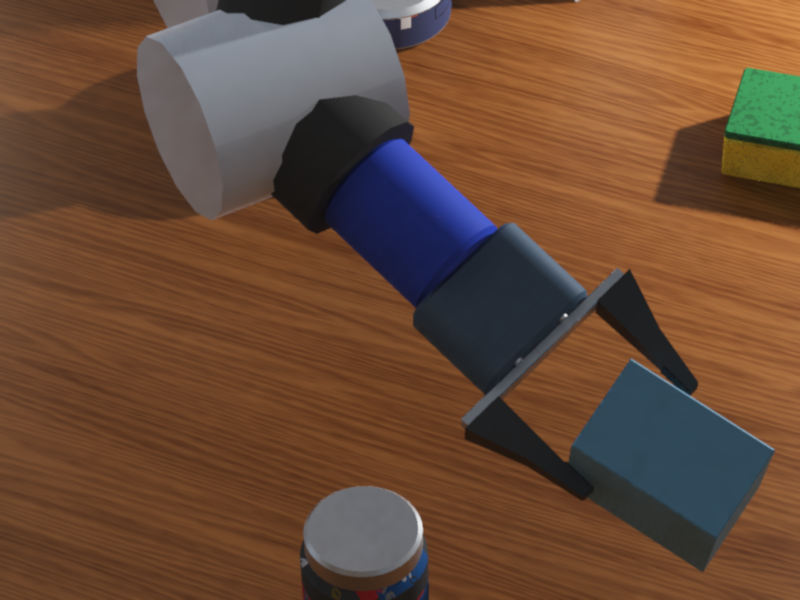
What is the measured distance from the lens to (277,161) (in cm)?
154.2

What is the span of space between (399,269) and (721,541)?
223 millimetres

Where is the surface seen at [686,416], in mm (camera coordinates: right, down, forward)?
(148, 60, 1485)

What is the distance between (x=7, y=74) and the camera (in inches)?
75.50

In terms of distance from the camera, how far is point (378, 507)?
1472 mm

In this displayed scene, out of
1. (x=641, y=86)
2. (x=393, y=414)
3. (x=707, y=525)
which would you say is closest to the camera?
(x=707, y=525)

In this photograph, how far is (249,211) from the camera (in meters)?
1.819

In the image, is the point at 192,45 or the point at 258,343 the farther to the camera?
the point at 258,343

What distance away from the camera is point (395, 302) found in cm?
175.9

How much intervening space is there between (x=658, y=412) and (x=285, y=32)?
0.936 feet

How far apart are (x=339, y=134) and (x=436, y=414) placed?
22.8 cm

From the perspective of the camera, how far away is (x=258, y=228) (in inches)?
71.18

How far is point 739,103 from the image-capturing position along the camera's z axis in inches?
71.91

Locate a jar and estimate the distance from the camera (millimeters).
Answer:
[364,548], 1453 millimeters

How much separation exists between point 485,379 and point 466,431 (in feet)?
0.096

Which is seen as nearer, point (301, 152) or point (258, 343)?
point (301, 152)

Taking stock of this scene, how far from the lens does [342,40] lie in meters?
1.547

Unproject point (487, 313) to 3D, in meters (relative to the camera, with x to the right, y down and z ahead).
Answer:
(0.046, 0.007, 1.527)
